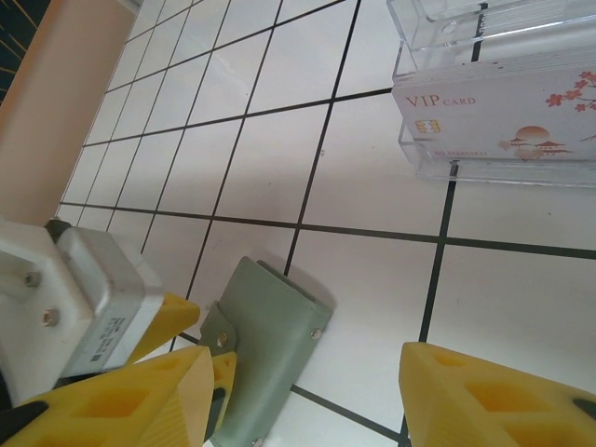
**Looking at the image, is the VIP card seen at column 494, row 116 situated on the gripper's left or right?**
The side of the gripper that the VIP card seen at column 494, row 116 is on is the right.

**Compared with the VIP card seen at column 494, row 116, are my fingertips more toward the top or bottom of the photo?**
The fingertips are nearer the bottom of the photo than the VIP card seen at column 494, row 116.

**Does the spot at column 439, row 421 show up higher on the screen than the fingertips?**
No.

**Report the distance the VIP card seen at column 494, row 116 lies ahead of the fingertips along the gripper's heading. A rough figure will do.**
Along the tool axis, the VIP card seen at column 494, row 116 sits beyond the tool tip by 4 in.

